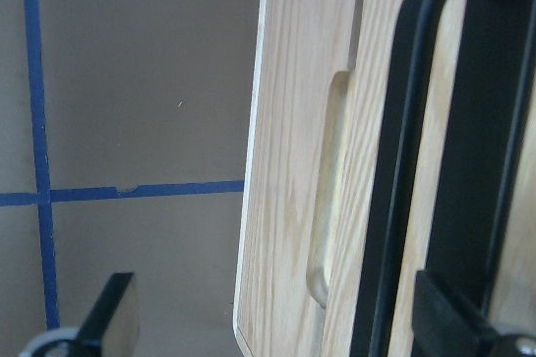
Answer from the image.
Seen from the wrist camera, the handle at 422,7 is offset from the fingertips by 0.039 metres to the right.
